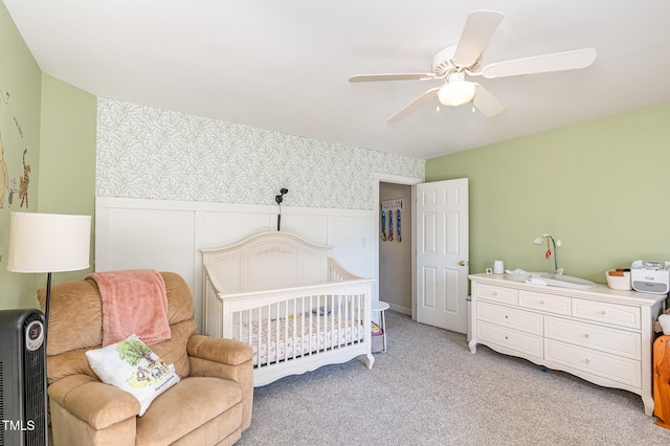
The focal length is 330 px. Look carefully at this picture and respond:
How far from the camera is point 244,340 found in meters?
2.57

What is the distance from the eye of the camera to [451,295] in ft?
13.9

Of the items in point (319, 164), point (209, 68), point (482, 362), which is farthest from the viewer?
point (319, 164)

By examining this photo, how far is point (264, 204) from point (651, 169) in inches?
139

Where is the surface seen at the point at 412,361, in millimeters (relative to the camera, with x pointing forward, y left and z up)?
(3207, -761, -1353)

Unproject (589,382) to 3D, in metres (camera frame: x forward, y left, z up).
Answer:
(2.75, -2.14, -1.34)

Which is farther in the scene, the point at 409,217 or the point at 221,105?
the point at 409,217

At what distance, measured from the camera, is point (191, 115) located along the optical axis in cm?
304

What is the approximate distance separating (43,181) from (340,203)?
276 centimetres

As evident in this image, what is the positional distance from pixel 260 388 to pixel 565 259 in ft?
10.4

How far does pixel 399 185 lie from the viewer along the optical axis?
5.31 m

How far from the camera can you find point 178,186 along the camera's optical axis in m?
2.98

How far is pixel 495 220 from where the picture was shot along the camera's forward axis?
13.1ft

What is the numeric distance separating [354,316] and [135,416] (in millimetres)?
1905

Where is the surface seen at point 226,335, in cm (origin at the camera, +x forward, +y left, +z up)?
(235, 77, -80)

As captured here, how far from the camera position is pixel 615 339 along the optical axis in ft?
8.22

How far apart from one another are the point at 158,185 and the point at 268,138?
3.91 feet

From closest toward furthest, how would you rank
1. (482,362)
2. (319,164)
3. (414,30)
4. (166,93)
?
(414,30) → (166,93) → (482,362) → (319,164)

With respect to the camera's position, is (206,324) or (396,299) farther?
(396,299)

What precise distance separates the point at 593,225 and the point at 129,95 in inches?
168

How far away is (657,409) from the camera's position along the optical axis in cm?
221

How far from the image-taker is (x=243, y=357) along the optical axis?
1.99 metres

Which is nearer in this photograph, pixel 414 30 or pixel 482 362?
pixel 414 30
